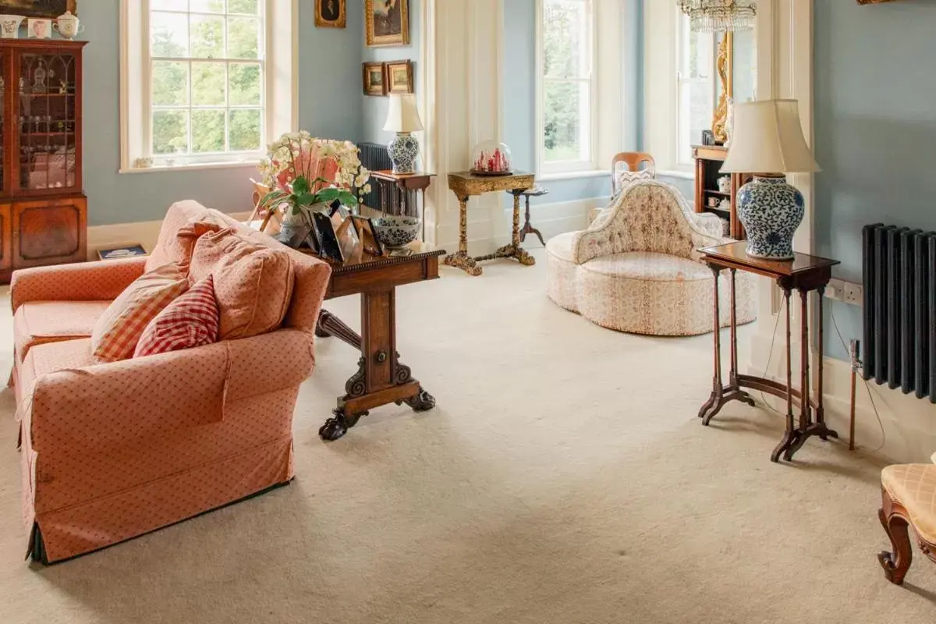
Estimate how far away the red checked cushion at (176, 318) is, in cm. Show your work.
Edge pixels: (136, 343), (219, 326)
Actual span ≈ 29.1 cm
Span in the image = √((219 - 136)² + (343 - 326)²) = 85 px
Focal length ≈ 800 px
Depth = focal length × actual span / span in the image = 800 × 29.1 / 85 = 273.9 cm
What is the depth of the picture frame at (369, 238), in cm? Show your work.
Edge pixels: (359, 215), (376, 256)
Actual span ≈ 20.2 cm
Span in the image = √((376 - 359)² + (256 - 215)²) = 44 px
Depth = focal length × actual span / span in the image = 800 × 20.2 / 44 = 367.3 cm
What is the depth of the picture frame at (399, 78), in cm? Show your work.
Edge pixels: (399, 60), (399, 93)
Actual span ≈ 29.6 cm
Span in the image = 93 - 60 = 33 px
Depth = focal length × actual span / span in the image = 800 × 29.6 / 33 = 717.6 cm
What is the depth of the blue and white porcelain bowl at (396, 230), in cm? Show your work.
Edge pixels: (373, 227), (419, 227)
Actual span ≈ 20.6 cm
Span in the image = 419 - 373 = 46 px
Depth = focal length × actual span / span in the image = 800 × 20.6 / 46 = 358.3 cm
